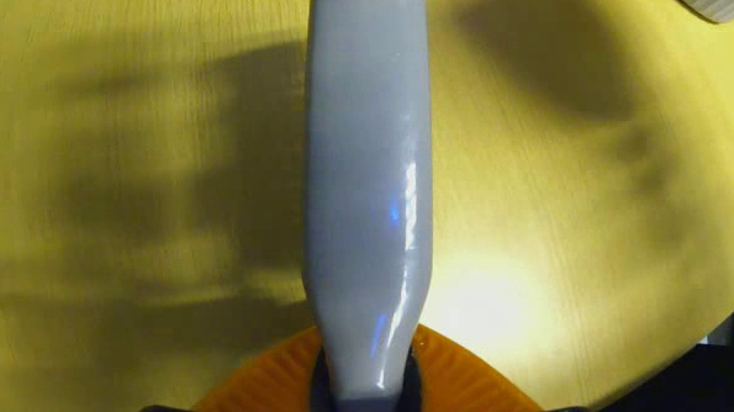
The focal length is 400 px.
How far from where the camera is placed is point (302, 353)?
0.375ft

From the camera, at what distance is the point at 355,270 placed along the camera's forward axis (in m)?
0.09

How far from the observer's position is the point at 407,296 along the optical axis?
93 mm

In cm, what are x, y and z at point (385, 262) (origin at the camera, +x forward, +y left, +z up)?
(9.2, -0.4, -1.5)

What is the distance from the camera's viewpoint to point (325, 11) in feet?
0.30

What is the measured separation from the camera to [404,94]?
0.304 ft

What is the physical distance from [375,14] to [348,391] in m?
0.11

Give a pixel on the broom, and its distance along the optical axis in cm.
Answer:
[368, 153], 9.2 cm

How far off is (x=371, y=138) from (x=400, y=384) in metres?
0.07

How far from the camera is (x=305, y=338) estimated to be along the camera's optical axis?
12.3 cm

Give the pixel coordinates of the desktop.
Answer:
(136,103)

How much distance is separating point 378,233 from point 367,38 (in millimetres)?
56

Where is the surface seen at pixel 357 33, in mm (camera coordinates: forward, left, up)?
(92, 3, 50)

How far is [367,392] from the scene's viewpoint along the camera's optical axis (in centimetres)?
9.3

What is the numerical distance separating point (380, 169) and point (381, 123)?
12 millimetres

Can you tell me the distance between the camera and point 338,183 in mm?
92
